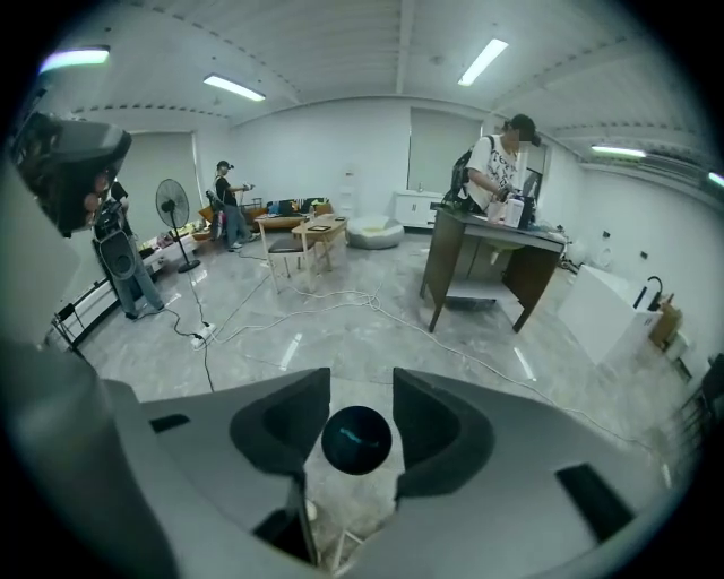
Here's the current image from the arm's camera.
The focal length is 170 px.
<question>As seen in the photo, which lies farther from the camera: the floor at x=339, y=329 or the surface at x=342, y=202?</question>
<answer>the surface at x=342, y=202</answer>
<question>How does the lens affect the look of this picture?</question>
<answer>Strong fisheye distortion with dark corners</answer>
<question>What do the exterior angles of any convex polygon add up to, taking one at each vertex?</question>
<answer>They always add up to 360 degrees.</answer>
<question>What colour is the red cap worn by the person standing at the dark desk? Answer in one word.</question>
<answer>Black</answer>
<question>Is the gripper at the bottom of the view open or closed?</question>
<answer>Open, with a gap between the jaws</answer>
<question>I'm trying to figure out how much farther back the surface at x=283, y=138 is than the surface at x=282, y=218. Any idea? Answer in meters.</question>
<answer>1.54 m</answer>
